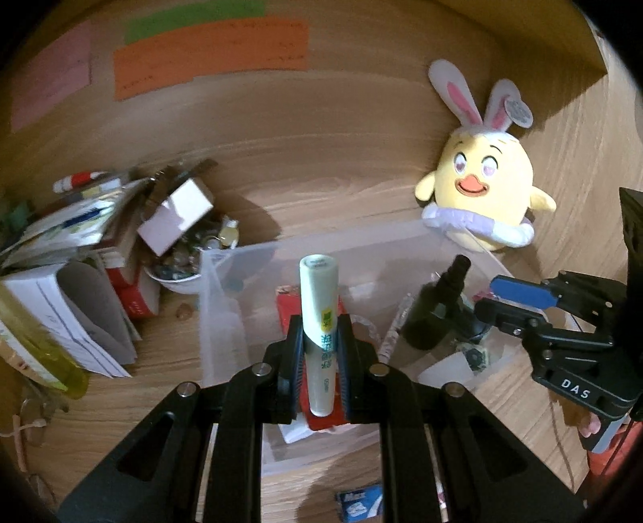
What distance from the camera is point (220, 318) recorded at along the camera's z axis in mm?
174

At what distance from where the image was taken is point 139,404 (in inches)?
5.79

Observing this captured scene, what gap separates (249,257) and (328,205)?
171mm

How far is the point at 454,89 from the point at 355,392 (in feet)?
1.20

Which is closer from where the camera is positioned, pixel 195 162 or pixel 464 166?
pixel 195 162

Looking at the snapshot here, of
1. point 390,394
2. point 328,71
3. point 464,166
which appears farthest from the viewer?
point 464,166

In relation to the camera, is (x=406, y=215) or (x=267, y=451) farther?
(x=406, y=215)

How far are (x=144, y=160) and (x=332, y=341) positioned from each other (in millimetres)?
261

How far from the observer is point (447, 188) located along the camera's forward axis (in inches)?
11.82

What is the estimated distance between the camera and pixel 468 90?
0.776ft

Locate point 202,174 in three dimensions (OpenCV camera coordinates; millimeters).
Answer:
(-133, -96, 243)

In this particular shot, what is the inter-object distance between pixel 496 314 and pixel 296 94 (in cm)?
27.6

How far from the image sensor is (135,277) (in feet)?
0.60

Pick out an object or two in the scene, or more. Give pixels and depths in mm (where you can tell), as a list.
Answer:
- red packet (286,298): 211 mm
- pale green tube (320,322): 98 mm
- clear box (225,314)

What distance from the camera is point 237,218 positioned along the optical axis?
0.966 feet

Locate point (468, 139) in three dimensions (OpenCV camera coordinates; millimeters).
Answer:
(194, -159, 254)

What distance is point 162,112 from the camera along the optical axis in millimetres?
180

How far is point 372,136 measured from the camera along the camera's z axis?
29.0cm
